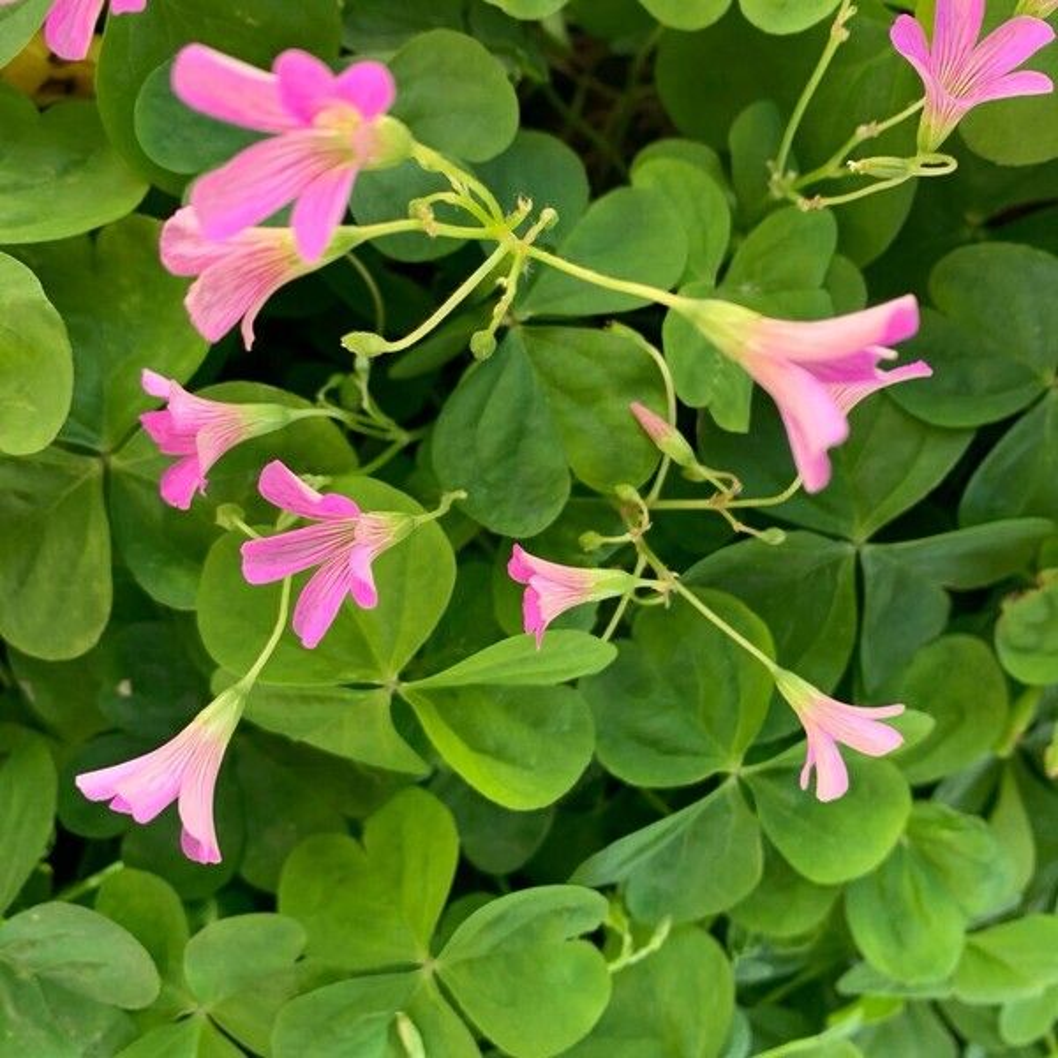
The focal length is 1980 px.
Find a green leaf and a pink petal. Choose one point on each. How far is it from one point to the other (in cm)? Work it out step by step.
Green leaf: at (859, 468), depth ≈ 18.8 cm
Pink petal: at (258, 182), depth ≈ 12.4 cm
Difference across the image ≈ 5.1 cm
Depth difference = 18.8 − 12.4 = 6.4 cm
Total distance = √(difference across the image² + depth difference²) = √(5.1² + 6.4²) = 8.2 cm
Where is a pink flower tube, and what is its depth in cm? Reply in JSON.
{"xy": [813, 367], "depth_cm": 13.5}
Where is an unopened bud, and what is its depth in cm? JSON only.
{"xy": [665, 436], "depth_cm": 16.5}
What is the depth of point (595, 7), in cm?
18.9
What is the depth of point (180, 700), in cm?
18.7
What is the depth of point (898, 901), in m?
0.20
